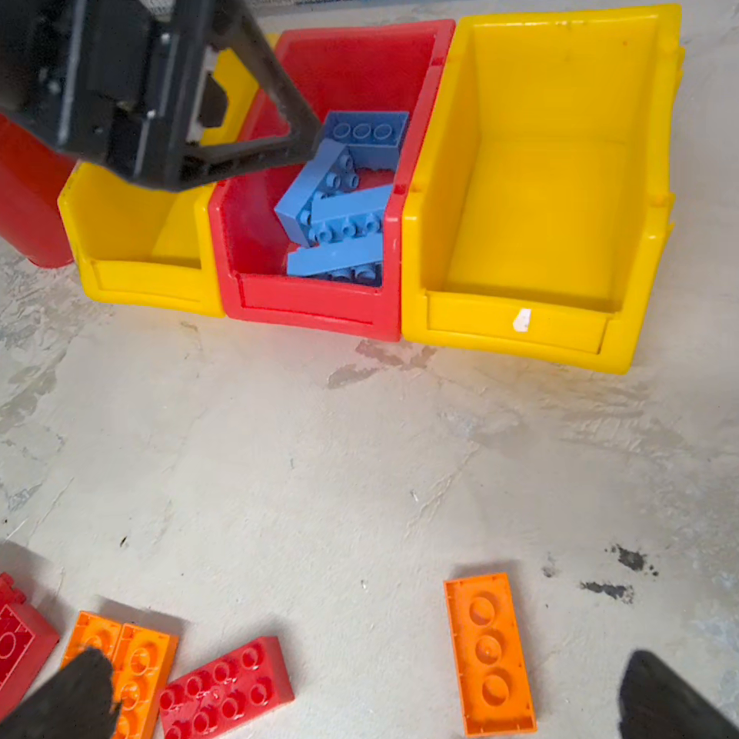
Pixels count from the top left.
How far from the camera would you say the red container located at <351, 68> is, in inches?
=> Looks like 13.8 inches.
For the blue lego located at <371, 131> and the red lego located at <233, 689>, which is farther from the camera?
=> That would be the blue lego.
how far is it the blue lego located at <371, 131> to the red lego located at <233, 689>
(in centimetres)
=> That's roughly 34.1 centimetres.
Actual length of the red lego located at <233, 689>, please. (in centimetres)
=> Around 7.0 centimetres long.
